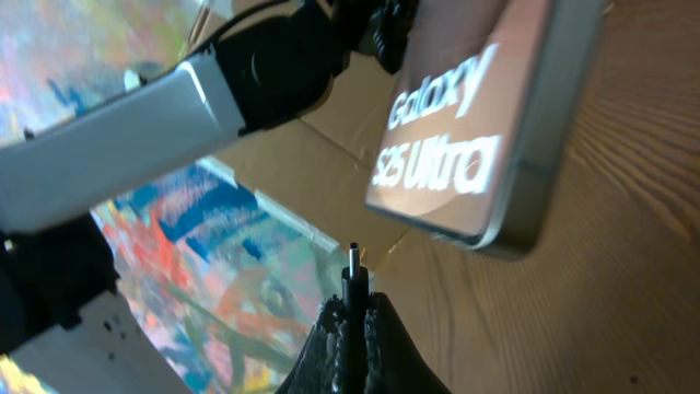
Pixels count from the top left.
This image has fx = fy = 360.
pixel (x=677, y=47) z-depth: 37.7cm
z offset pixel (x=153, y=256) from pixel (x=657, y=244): 69.9cm
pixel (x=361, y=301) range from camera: 8.7cm
